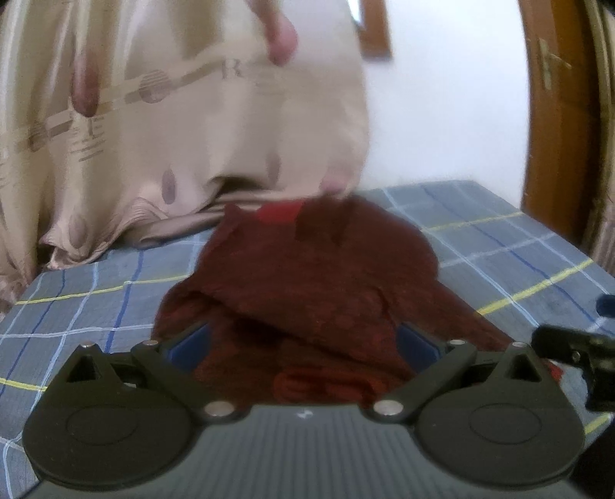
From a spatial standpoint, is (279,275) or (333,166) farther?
(333,166)

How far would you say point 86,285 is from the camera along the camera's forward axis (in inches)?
15.87

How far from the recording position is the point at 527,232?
0.42 m

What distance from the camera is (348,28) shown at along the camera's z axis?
42.9cm

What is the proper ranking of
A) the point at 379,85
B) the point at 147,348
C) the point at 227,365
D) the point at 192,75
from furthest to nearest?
the point at 379,85 > the point at 192,75 > the point at 227,365 > the point at 147,348

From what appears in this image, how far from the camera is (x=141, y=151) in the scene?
481 mm

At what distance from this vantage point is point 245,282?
1.008ft

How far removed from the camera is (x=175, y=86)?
428 millimetres

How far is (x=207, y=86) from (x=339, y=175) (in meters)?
0.32

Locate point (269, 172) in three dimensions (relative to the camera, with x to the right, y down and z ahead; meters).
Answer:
(-0.074, -0.163, 0.544)

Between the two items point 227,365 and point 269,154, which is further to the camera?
point 269,154

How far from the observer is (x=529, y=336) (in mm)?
229

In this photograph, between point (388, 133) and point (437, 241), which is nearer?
point (437, 241)

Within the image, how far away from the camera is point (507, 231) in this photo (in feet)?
1.40

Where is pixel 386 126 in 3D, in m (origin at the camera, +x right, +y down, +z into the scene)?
(0.187, -0.305, 0.612)

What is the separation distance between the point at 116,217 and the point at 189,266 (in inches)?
10.27

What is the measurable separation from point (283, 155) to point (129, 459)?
0.57m

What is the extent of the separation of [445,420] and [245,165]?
518 mm

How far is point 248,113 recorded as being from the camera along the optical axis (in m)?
0.45

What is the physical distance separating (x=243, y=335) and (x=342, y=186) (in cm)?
41.1

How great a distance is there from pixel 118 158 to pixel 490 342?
67.5 centimetres

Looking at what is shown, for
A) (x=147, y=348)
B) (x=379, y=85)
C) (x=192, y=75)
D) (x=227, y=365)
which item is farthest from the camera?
(x=379, y=85)

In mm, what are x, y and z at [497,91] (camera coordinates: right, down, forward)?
(541, -467, 583)
